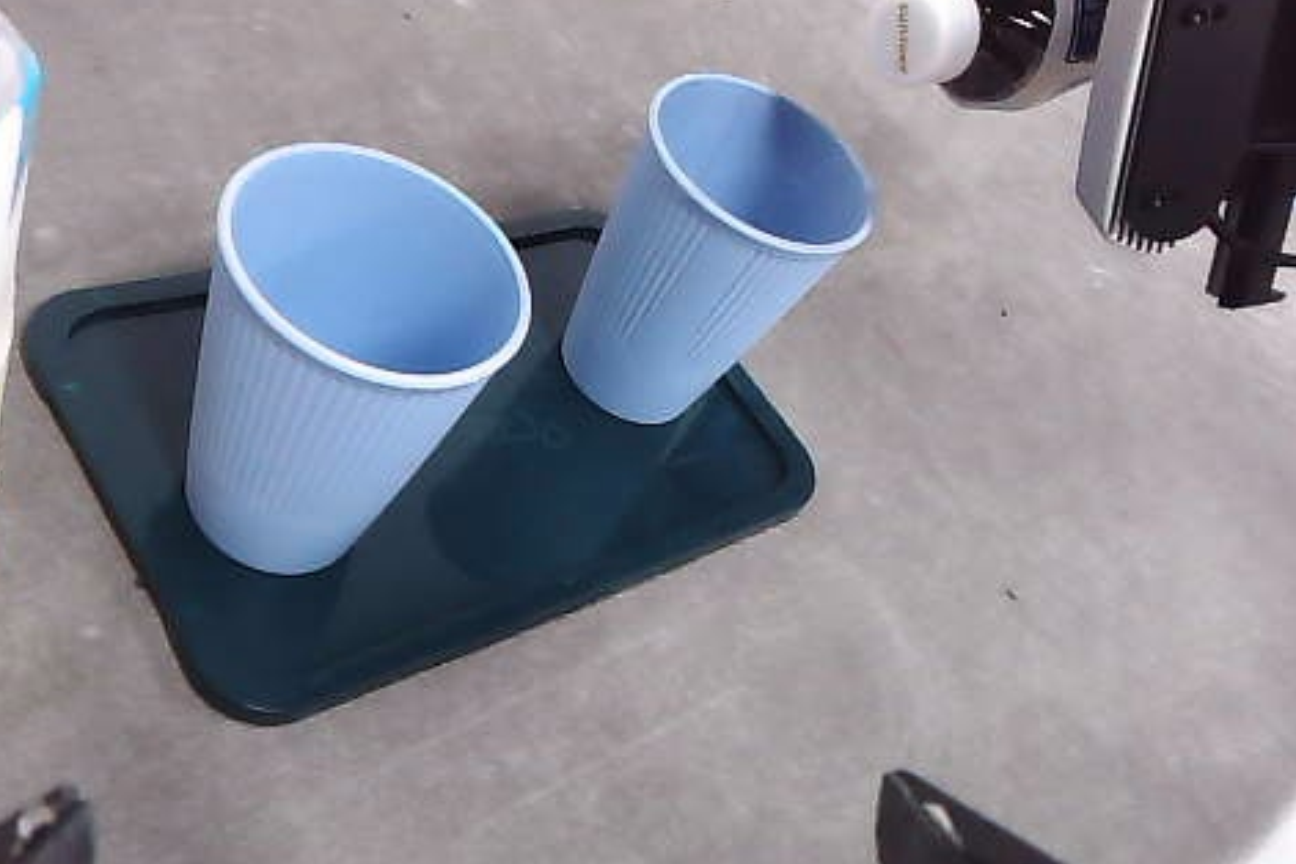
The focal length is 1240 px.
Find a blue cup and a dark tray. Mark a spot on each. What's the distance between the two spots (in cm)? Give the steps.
Blue cup: at (727, 149), depth: about 44.6 cm
Dark tray: at (551, 502), depth: about 43.7 cm
Gap across the image: about 14.1 cm
Depth gap = 44.6 - 43.7 = 0.9 cm
Distance = sqrt(gap across the image^2 + depth gap^2) = sqrt(14.1^2 + 0.9^2) = 14.1 cm
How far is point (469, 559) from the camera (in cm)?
40.8
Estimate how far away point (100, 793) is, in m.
0.326
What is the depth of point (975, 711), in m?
0.462
